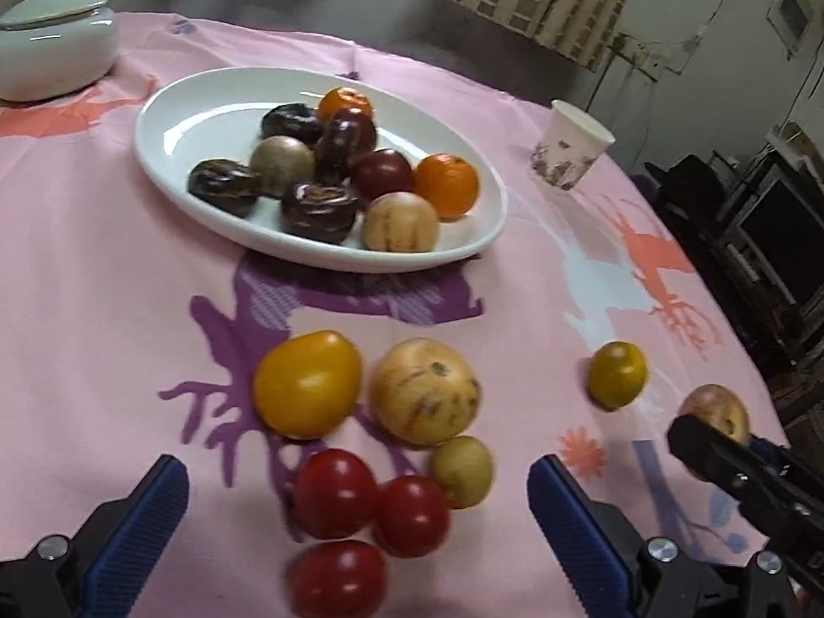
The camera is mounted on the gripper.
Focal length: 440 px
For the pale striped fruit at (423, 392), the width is 4 cm.
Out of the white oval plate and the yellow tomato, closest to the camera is the yellow tomato.
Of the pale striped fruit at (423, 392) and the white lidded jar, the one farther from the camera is the white lidded jar.
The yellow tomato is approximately 4 cm in width.
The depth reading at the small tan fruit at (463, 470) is 16 cm.
